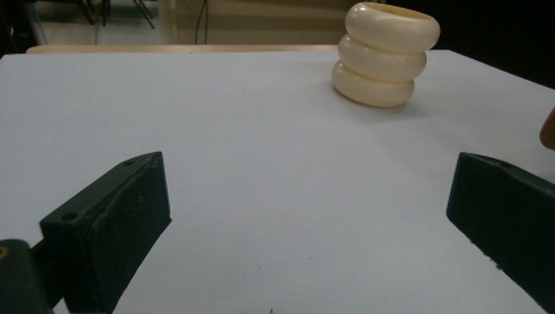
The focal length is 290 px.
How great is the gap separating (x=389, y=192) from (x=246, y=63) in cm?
27.7

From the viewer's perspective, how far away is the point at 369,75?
31.8 cm

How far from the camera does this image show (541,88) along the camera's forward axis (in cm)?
50.4

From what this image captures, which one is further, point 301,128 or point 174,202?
point 301,128

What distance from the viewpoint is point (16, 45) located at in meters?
1.121

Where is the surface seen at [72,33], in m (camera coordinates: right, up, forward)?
(-1.761, 1.066, 2.419)

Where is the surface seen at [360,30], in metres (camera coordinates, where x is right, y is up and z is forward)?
(0.089, 0.136, 0.305)

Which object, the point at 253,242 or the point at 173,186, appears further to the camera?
the point at 173,186

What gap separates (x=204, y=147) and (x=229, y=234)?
89 millimetres

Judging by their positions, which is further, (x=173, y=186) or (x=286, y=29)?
(x=286, y=29)

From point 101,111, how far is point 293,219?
19.7 centimetres

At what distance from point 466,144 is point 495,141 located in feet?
0.149

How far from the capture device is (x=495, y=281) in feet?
0.545

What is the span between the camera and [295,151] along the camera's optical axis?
245 mm

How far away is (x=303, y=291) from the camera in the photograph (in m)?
0.146

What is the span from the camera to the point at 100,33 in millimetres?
2460

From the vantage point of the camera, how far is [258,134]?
0.258m
